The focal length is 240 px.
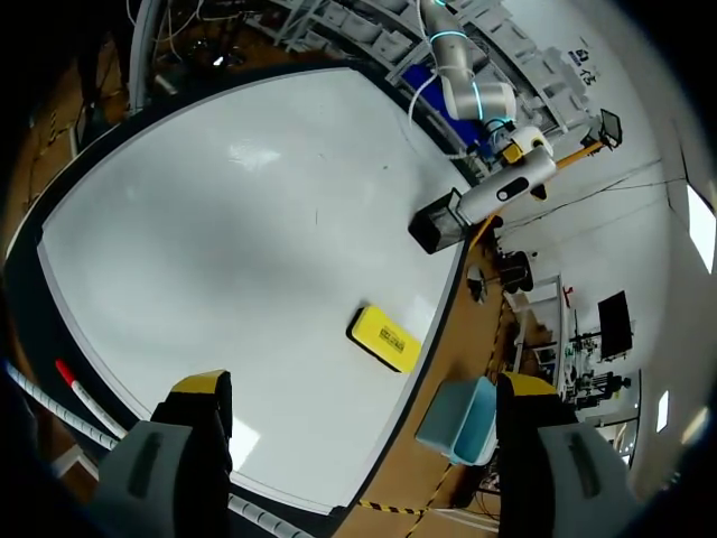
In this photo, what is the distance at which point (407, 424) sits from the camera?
1.206 meters

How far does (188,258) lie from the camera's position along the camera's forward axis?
212 millimetres

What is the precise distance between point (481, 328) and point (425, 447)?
1142 millimetres

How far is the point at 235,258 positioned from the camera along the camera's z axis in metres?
0.246

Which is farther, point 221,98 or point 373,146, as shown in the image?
point 373,146

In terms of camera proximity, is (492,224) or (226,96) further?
(492,224)

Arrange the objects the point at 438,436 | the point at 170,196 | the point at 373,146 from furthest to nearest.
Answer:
the point at 438,436 → the point at 373,146 → the point at 170,196

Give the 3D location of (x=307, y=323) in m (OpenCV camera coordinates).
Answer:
(-0.068, 0.059, 0.275)

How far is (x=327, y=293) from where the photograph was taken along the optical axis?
30.2cm

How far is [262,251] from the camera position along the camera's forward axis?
26.7 centimetres

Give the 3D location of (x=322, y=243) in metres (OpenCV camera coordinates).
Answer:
(-0.058, -0.042, 0.318)

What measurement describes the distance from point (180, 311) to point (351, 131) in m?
0.441

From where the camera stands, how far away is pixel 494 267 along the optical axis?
239.1cm

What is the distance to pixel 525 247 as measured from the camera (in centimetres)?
239.1

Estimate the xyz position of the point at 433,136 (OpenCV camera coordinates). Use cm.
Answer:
(22.4, -45.0, 65.3)

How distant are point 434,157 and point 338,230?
443 mm

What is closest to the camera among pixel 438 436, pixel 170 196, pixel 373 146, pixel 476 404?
pixel 170 196

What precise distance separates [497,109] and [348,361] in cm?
57.2

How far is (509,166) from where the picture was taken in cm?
27.3

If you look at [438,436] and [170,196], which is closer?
[170,196]

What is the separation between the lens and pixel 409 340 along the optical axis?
32.1cm

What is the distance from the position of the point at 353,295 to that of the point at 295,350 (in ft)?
0.364

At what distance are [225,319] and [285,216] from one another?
0.153 m
